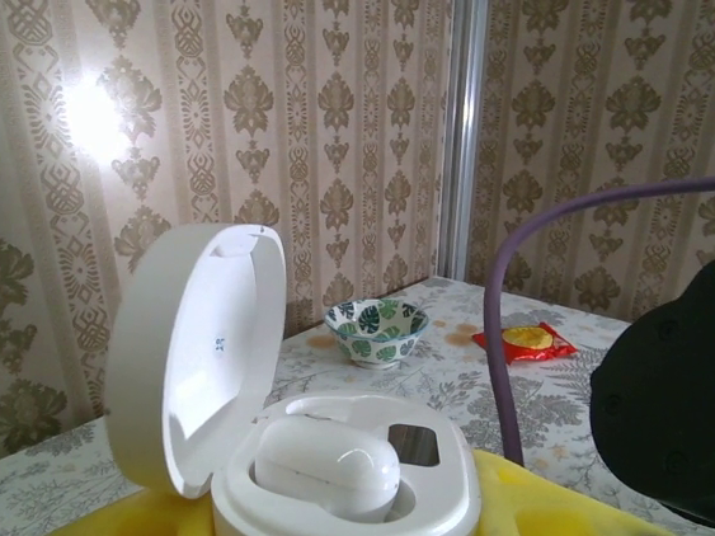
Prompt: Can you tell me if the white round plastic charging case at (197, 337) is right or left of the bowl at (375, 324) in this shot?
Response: left

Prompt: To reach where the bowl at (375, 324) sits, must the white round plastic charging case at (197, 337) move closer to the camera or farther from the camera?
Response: farther

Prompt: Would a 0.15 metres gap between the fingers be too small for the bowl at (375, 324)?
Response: no

